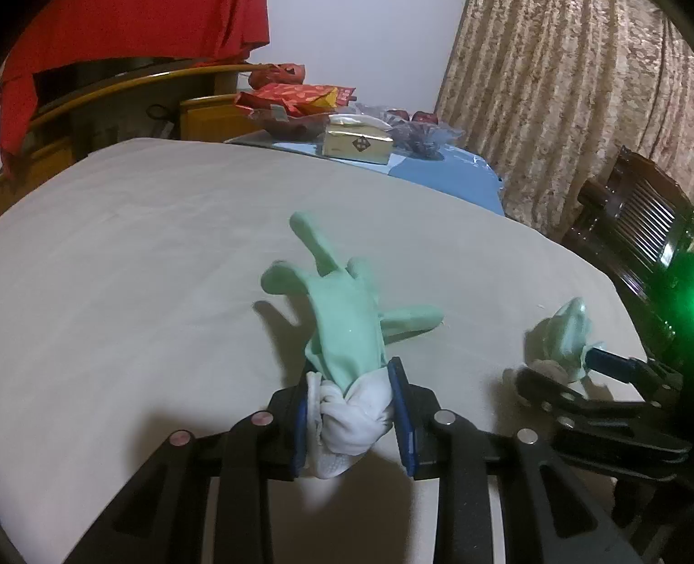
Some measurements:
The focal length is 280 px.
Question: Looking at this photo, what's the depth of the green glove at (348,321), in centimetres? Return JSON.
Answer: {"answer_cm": 11.5}

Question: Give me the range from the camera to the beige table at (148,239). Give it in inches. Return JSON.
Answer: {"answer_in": 8.7}

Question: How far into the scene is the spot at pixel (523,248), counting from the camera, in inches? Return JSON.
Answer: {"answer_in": 12.6}

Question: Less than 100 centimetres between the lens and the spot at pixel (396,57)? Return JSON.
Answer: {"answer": false}

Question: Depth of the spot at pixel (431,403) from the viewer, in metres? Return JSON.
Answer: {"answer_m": 0.087}

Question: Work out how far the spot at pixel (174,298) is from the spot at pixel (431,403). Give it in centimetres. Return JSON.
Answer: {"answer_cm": 18.0}

